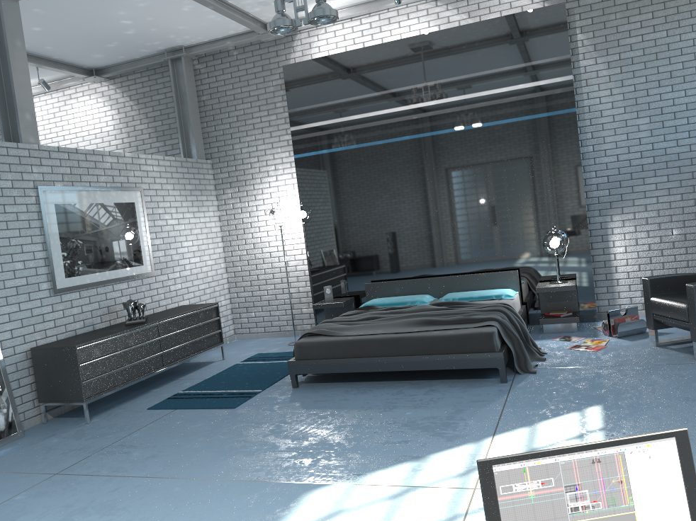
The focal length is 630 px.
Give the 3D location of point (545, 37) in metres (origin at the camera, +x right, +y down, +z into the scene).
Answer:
(2.15, -2.44, 6.84)

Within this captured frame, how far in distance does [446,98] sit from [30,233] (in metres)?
4.62

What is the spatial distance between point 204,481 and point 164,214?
173 inches

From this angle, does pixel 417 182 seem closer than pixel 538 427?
No

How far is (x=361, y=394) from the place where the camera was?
5229 millimetres

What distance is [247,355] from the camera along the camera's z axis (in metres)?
7.54

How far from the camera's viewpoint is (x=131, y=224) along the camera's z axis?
22.7 feet

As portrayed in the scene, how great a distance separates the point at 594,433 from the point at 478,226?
3810 mm

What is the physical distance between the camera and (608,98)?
683cm

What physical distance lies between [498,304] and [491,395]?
1363mm

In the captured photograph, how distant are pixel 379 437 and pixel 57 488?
206 centimetres

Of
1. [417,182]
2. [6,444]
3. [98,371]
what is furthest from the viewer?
[417,182]

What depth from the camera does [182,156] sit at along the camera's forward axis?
331 inches

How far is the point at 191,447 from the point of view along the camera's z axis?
4433mm

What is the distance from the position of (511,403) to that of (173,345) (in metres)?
3.64

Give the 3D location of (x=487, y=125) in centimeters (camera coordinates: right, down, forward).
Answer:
(159, -154, 715)

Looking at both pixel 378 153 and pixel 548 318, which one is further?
pixel 378 153

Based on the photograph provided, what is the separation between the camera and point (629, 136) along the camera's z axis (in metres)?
6.79

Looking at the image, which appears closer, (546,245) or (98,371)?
(98,371)

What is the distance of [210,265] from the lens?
8.32 meters

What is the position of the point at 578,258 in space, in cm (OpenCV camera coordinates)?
(255, -2, 696)

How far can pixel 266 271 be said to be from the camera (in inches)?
334

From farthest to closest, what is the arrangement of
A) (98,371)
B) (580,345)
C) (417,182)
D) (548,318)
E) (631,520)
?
(417,182) > (548,318) > (580,345) > (98,371) > (631,520)
